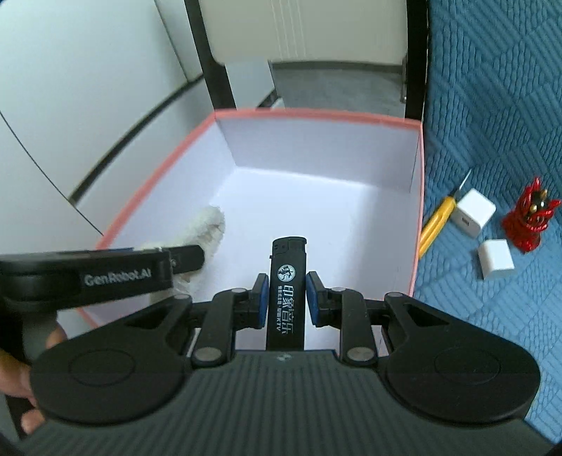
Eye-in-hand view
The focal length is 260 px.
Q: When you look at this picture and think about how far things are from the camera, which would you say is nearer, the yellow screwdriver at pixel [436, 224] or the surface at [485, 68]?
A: surface at [485, 68]
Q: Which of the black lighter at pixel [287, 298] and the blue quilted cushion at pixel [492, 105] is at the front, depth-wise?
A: black lighter
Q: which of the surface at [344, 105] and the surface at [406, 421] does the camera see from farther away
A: surface at [344, 105]
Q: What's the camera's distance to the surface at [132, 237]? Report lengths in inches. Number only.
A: 11
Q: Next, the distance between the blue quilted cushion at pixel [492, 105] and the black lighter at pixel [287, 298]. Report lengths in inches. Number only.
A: 12
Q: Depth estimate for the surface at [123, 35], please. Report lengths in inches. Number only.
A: 13
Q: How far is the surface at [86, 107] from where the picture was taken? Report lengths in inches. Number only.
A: 13
